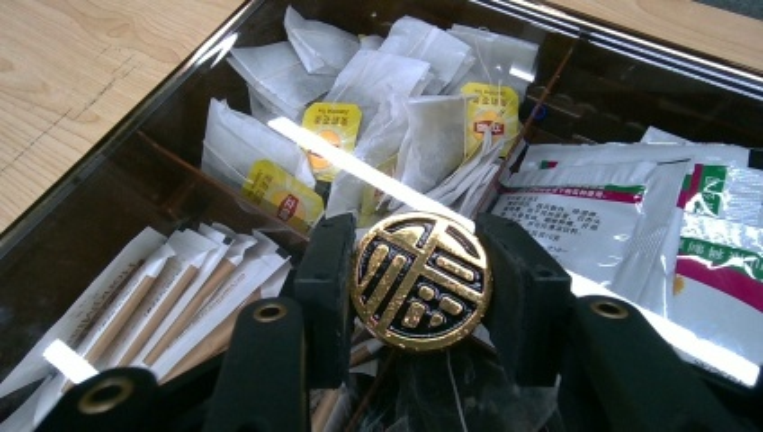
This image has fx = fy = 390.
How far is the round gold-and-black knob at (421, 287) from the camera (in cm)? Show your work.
Physical span ~ 2.9 cm
Edges: (421, 211), (421, 350)
Span in pixels = 350 - 211 = 139 px
Distance = focal length * physical span / span in pixels = 390 * 2.9 / 139 = 8.1 cm
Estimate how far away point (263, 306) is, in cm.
6.8
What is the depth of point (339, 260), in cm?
7.7
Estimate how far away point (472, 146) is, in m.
0.149
